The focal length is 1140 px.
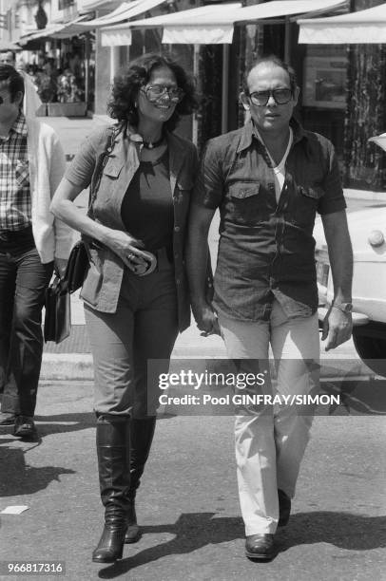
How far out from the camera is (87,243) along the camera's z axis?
14.4ft

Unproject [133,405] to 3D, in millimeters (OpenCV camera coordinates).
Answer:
(-231, 449, 4438)

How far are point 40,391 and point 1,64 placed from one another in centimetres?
219

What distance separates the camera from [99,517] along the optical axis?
4680 mm

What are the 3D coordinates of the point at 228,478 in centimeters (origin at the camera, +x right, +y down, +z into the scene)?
(16, 87, 524)

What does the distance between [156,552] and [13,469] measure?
131 cm

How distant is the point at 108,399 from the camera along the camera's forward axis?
4.21 m

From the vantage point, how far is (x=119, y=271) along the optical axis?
13.9 feet

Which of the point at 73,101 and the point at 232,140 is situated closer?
the point at 232,140

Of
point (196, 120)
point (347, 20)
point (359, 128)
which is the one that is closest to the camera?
point (347, 20)

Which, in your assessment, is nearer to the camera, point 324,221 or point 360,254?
point 324,221

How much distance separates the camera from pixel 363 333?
6938mm

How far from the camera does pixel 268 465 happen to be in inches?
167

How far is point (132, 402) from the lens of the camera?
428cm

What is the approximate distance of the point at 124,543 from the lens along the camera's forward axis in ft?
14.0

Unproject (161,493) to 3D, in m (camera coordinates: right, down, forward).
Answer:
(-0.14, 0.89, 5.04)

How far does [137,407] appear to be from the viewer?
176 inches

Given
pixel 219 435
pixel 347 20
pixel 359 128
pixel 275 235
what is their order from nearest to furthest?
pixel 275 235, pixel 219 435, pixel 347 20, pixel 359 128

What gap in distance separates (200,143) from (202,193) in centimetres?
1666

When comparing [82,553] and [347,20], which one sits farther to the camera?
[347,20]

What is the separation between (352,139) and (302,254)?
12307 mm

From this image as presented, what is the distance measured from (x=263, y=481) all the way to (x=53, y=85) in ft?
136

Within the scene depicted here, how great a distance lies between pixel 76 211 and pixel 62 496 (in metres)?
1.37
